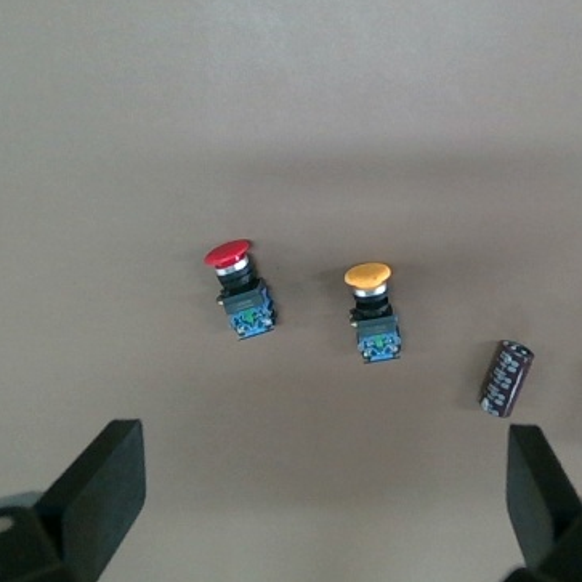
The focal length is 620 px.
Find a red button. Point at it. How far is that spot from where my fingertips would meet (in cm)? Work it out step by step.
Where the fingertips would meet: pixel (331, 440), depth ≈ 16.4 cm
Red button: pixel (228, 252), depth ≈ 51.3 cm
Forward = object depth - fingertip depth = 51.3 - 16.4 = 34.9 cm
Right of the fingertips ≈ -10.8 cm
Down from the fingertips ≈ -2.8 cm
Distance = sqrt(forward^2 + right^2 + down^2) = sqrt(34.9^2 + (-10.8)^2 + (-2.8)^2) = 36.6 cm
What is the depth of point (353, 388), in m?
0.565
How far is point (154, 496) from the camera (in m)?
0.585
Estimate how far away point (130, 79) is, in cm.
50.3
